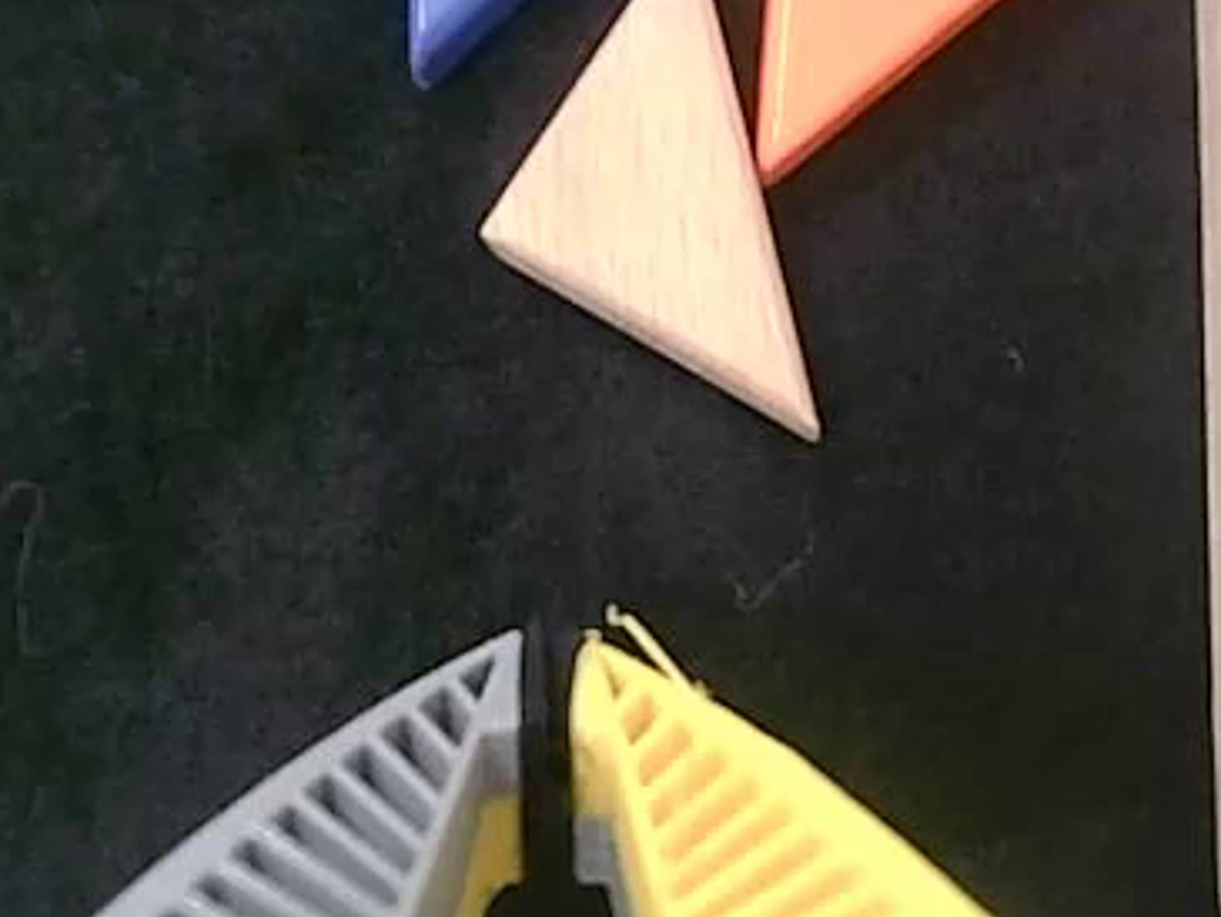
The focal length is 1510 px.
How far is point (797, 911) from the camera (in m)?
0.096
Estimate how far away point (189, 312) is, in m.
0.149
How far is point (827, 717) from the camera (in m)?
0.143
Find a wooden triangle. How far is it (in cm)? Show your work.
Location: (660, 195)
Opposite edges: (485, 244), (758, 177)
Span in pixels = √((758 - 485)² + (244 - 177)²) = 281 px
Real span ≈ 2.8 cm
Depth = focal length · real span / span in pixels = 1510 · 2.8 / 281 = 15.0 cm
